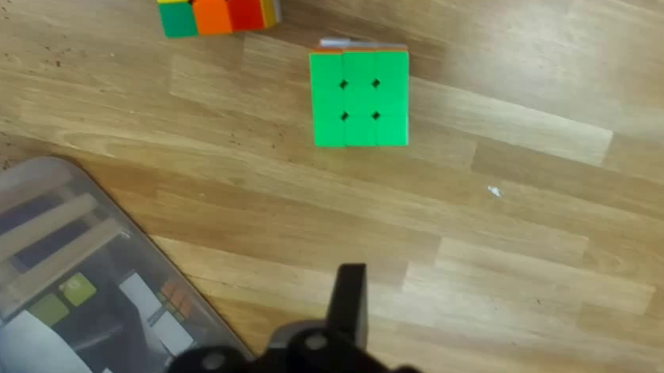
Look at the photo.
Tell me the width of the green-topped puzzle cube in the real world. (Unit: centimeters)
Answer:
5.5 cm
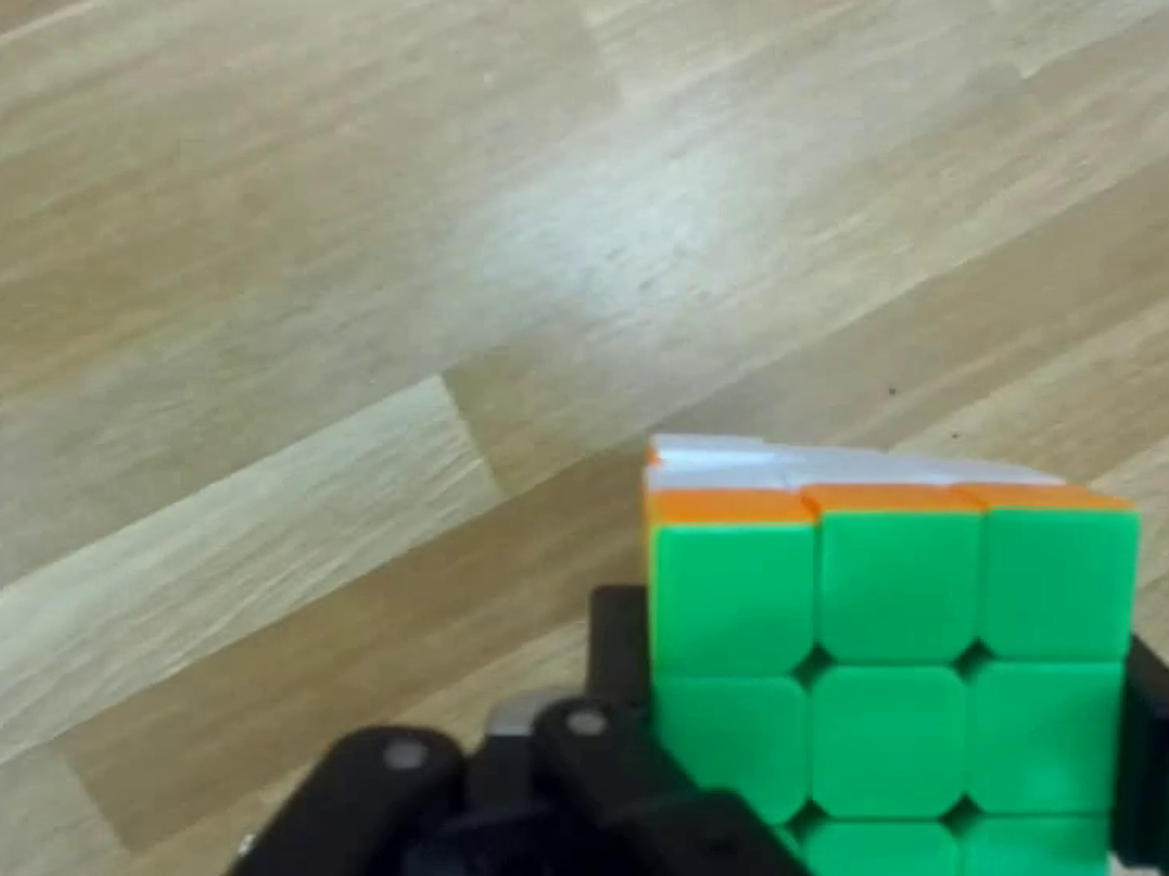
Tell me the width of the cube at pixel (885,709) in the real world. (Unit: centimeters)
Answer:
1.9 cm
